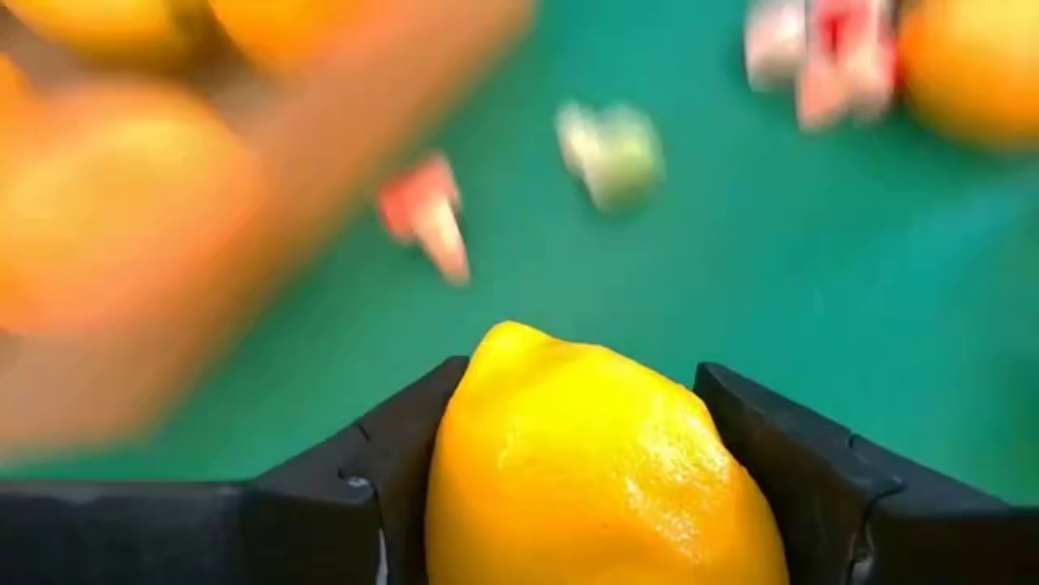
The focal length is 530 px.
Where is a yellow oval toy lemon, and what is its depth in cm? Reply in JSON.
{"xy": [593, 489], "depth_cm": 6.7}
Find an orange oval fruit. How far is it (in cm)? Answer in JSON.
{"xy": [968, 39], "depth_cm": 17.1}
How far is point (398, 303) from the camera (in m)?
0.18
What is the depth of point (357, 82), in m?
0.16
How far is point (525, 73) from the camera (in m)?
0.21
